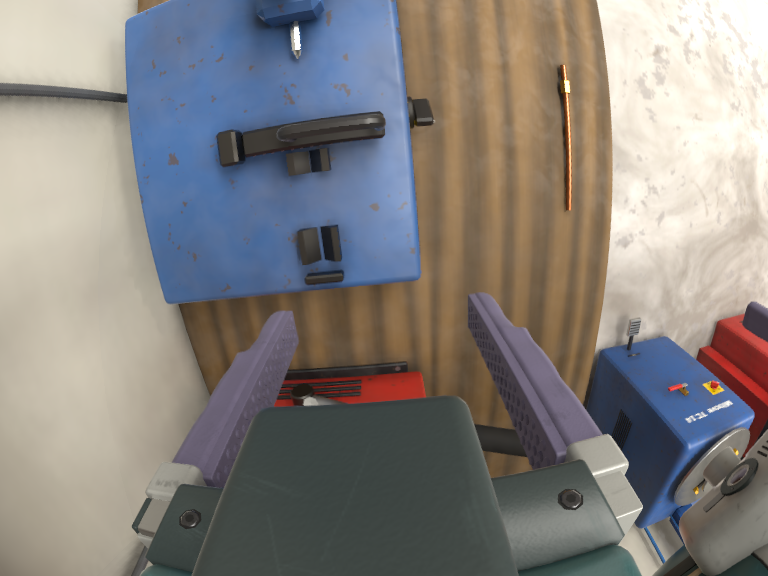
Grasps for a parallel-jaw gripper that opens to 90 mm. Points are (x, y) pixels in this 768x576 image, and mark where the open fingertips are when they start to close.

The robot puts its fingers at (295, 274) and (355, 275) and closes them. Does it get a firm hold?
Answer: Yes

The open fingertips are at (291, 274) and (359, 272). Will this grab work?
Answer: Yes

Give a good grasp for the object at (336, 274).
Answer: [[323, 260], [327, 289]]

